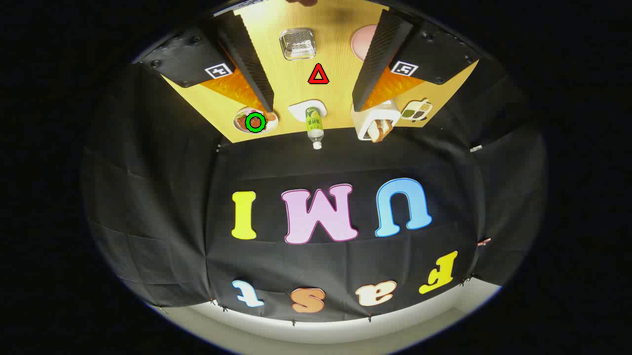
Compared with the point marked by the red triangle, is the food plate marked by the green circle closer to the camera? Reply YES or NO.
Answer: NO
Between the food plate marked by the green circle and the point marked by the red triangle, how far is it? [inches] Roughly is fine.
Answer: From the point marked by the red triangle to the food plate marked by the green circle it is 13 inches.
